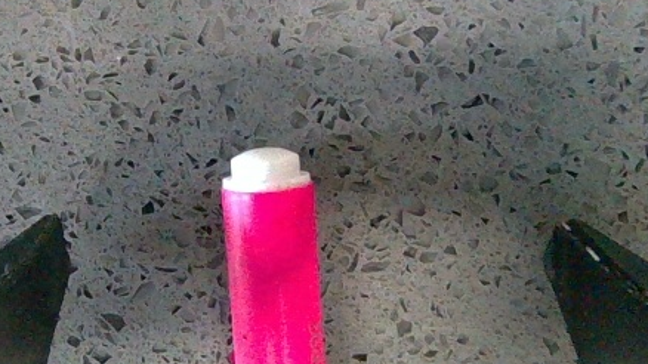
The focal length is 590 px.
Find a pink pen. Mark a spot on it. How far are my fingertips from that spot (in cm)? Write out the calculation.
Where the fingertips would meet: at (295, 235), depth ≈ 10.0 cm
Pink pen: at (267, 193), depth ≈ 9.4 cm
Forward = object depth - fingertip depth = 9.4 - 10.0 = -0.6 cm
Right of the fingertips ≈ -0.5 cm
Down from the fingertips ≈ -0.8 cm
Straight-line distance = √(forward² + right² + down²) = √((-0.6)² + (-0.5)² + (-0.8)²) = 1.1 cm
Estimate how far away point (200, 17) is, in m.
0.108
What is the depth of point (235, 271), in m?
0.096
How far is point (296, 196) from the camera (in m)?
0.095
